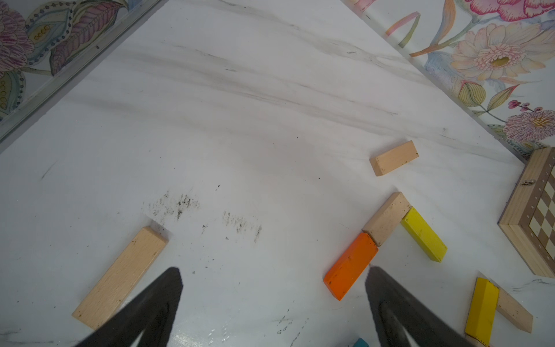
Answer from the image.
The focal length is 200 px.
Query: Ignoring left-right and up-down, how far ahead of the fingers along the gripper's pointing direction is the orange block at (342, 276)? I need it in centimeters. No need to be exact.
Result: 11
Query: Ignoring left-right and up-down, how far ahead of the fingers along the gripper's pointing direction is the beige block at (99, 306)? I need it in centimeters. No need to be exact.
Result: 5
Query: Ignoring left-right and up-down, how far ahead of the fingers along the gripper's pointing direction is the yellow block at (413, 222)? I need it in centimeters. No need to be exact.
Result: 17
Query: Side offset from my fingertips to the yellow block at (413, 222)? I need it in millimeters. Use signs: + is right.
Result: +216
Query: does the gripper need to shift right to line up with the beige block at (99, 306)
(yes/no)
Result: No
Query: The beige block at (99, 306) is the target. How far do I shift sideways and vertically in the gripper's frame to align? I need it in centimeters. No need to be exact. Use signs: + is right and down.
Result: [-16, +10]
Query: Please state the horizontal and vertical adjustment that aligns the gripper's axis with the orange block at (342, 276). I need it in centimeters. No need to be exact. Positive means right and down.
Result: [+9, +15]
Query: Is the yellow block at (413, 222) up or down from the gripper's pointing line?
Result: down
